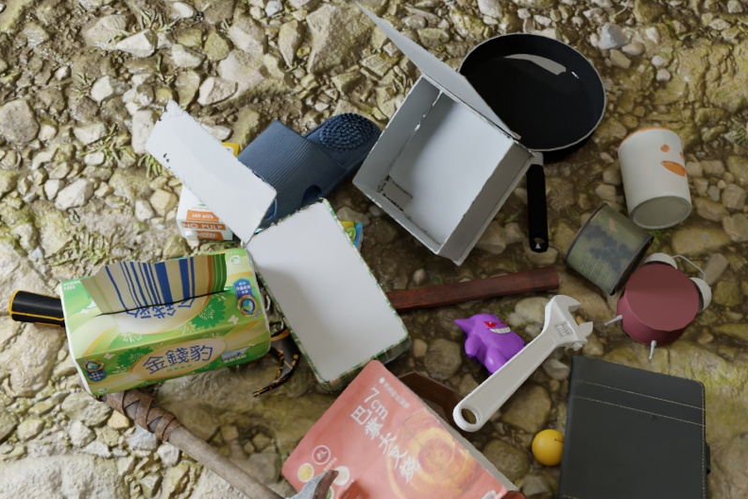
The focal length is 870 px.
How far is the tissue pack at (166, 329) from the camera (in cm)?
88.9
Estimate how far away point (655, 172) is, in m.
1.08
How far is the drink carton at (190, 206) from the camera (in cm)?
105.3
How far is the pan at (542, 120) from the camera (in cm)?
114.4
